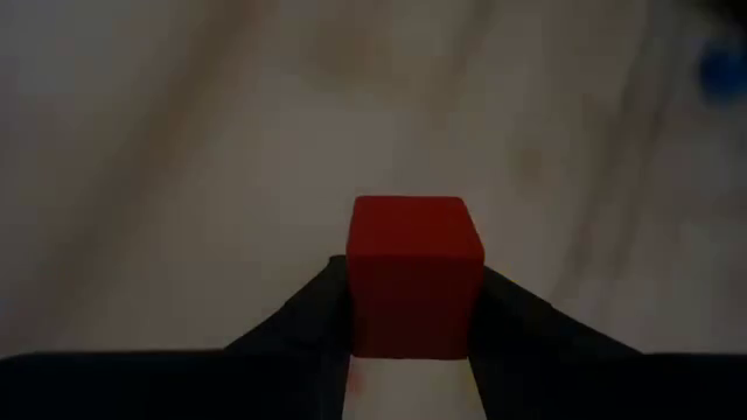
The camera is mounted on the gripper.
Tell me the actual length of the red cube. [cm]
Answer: around 4.3 centimetres
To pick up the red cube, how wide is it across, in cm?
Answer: around 3.0 centimetres
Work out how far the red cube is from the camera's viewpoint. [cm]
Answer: around 8.3 centimetres
